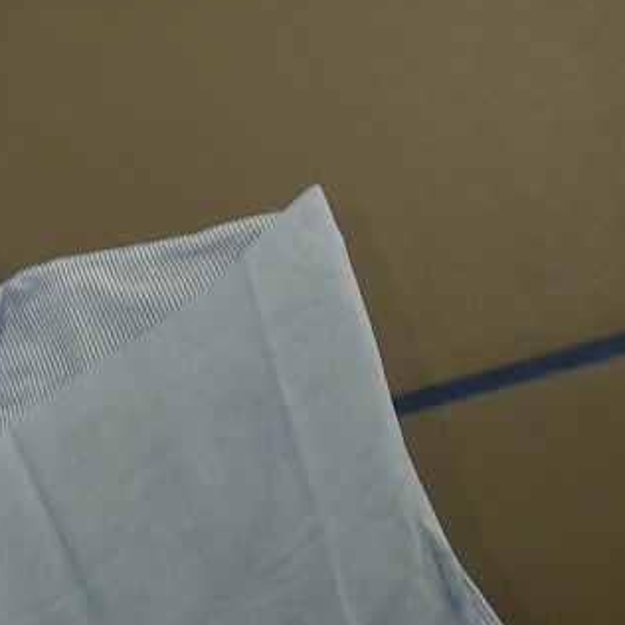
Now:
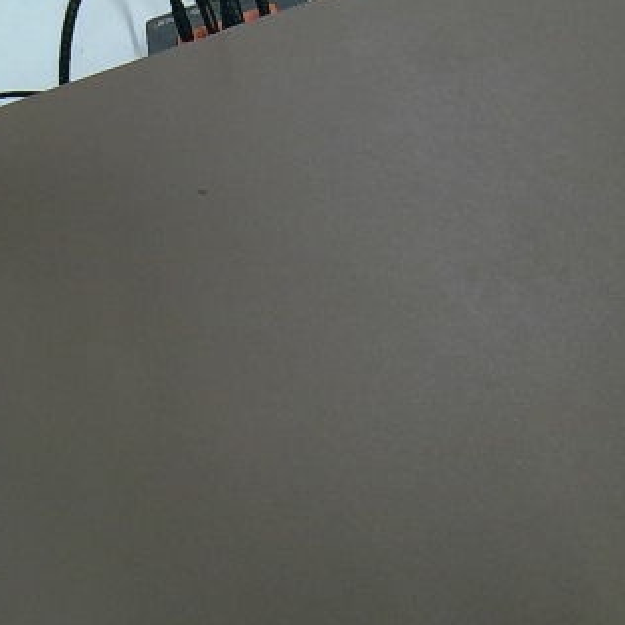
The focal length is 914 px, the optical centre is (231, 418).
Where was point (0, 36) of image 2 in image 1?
out of view
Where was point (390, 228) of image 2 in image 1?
out of view
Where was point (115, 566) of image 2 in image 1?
[162, 149]
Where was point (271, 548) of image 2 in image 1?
[267, 125]
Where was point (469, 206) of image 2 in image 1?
out of view
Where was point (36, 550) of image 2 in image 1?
[109, 146]
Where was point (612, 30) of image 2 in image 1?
out of view
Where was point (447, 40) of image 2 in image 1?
out of view
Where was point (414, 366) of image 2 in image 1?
[368, 4]
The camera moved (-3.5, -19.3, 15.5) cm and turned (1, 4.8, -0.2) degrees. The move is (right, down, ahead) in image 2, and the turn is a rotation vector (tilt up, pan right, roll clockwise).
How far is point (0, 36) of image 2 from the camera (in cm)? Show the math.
Match in image 1: out of view, so can't triangulate
Estimated depth: about 58.5 cm
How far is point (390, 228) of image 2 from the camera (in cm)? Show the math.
Match in image 1: out of view, so can't triangulate
Estimated depth: about 36.2 cm
